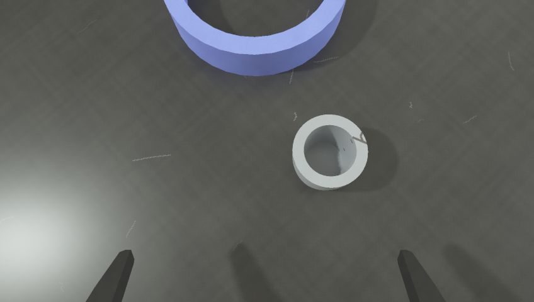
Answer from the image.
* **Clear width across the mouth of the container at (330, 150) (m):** 0.022
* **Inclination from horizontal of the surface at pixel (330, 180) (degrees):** 0
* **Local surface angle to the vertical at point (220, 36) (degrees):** 90
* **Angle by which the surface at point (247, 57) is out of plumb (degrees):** 1
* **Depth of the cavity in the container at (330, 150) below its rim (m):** 0.024
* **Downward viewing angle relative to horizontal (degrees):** 78
